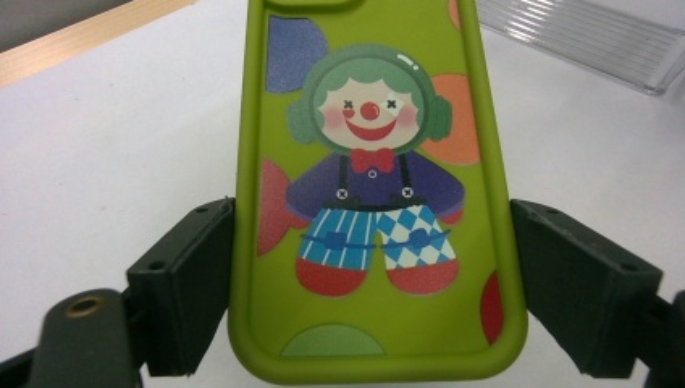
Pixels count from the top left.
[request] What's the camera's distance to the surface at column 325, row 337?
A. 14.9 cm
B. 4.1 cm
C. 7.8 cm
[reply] C. 7.8 cm
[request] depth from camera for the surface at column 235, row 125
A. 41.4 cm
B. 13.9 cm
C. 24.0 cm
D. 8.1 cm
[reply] C. 24.0 cm
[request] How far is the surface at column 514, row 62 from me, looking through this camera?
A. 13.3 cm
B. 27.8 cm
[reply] B. 27.8 cm
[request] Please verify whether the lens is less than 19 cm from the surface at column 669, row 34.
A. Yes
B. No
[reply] B. No
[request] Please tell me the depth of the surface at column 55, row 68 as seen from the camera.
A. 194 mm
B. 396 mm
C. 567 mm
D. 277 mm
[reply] D. 277 mm
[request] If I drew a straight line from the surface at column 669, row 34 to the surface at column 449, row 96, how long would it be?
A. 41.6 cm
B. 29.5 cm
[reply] B. 29.5 cm
